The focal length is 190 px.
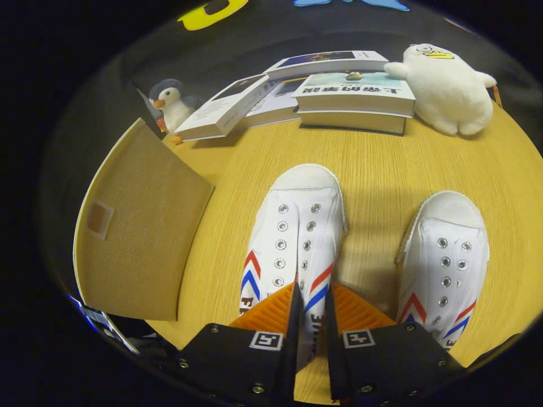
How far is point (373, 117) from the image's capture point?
203 mm

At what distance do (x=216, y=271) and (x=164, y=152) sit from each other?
0.611ft

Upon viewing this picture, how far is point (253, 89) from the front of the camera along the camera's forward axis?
1.083 feet

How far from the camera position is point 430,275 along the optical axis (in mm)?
83

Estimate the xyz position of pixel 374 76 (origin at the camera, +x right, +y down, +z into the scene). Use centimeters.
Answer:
(14.7, -24.5, 19.9)

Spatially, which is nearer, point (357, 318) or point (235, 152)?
point (357, 318)

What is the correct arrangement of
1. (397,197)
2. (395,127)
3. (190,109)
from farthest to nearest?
(190,109), (395,127), (397,197)

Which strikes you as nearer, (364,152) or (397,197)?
(397,197)

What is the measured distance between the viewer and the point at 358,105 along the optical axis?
0.195 meters

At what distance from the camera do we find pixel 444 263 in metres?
0.081

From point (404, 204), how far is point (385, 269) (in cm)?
8.5

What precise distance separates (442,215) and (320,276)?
0.116m

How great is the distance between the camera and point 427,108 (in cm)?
16.4

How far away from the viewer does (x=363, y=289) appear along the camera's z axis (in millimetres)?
140

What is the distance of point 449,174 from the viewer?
150mm

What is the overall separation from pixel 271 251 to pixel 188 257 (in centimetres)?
16.8

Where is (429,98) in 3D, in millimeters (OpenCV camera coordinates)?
(205, -180, 145)
